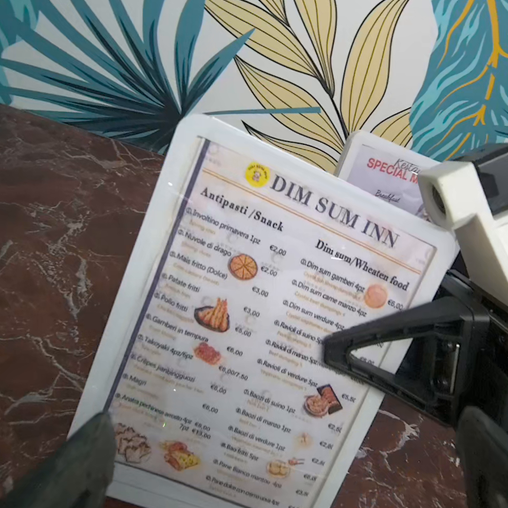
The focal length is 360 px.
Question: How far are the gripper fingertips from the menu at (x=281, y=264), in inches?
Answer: 4.2 inches

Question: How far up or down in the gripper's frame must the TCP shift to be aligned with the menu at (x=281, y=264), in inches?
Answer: down: 0.8 inches

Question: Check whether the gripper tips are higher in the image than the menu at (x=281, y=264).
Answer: no

